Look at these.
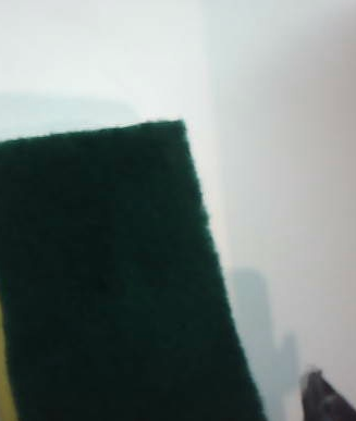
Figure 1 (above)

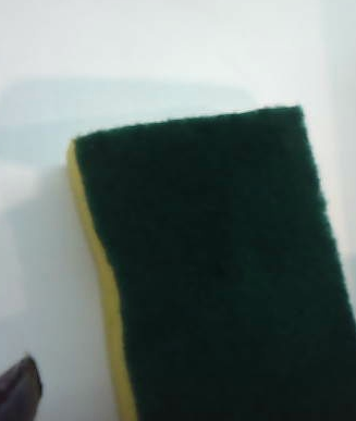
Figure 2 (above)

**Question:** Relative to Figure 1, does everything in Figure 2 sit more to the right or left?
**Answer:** right

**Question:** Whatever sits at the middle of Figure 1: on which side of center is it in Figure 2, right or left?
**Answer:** right

